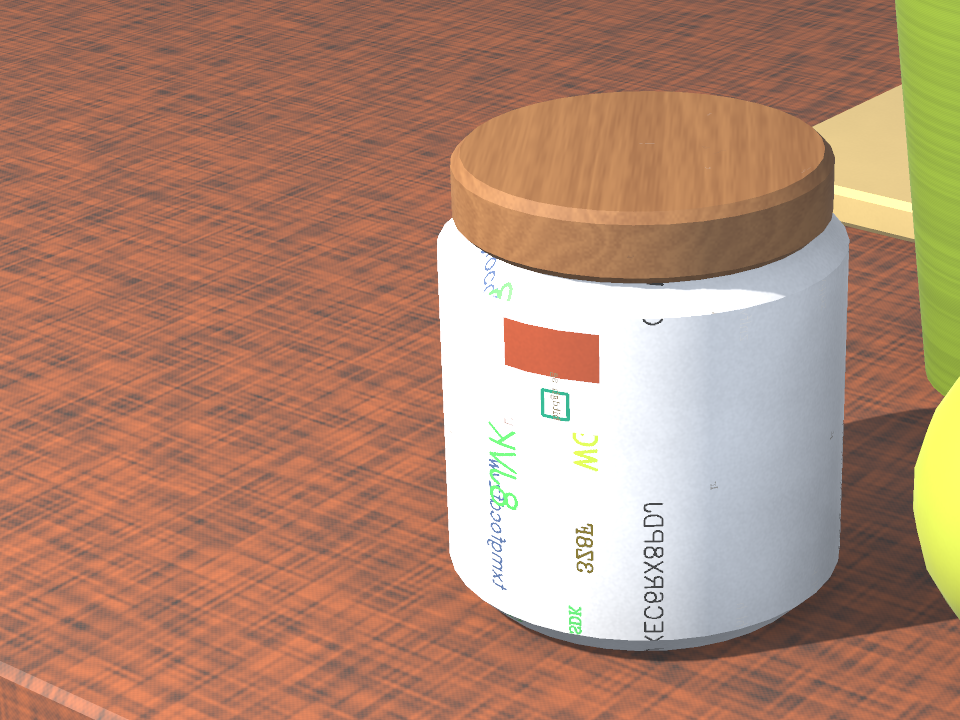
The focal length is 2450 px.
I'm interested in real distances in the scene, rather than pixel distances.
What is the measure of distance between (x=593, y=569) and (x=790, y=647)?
4.6 centimetres

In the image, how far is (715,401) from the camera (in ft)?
1.579

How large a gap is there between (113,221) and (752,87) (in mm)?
236

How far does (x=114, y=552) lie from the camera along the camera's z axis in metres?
0.556

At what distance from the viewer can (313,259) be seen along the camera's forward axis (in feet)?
2.354

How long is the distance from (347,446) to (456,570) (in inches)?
3.20

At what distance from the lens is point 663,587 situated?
1.629 ft

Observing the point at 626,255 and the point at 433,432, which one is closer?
the point at 626,255

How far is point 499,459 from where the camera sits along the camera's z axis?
49.9cm

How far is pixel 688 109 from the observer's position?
0.525 m

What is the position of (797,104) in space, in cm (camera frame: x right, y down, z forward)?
(10.8, -8.7, 83.4)

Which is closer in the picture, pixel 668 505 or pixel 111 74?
pixel 668 505

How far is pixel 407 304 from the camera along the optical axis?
0.684 metres

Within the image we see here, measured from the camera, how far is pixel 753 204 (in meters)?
0.473

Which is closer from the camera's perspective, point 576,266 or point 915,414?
point 576,266

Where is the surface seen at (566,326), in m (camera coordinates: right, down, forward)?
(0.017, -0.007, 0.477)

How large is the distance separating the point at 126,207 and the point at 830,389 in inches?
12.68
